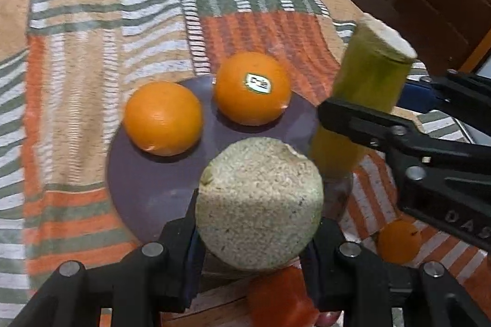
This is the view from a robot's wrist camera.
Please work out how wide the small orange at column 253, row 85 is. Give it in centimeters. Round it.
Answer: 6 cm or so.
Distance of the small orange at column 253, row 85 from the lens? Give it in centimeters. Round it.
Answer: Roughly 22 cm.
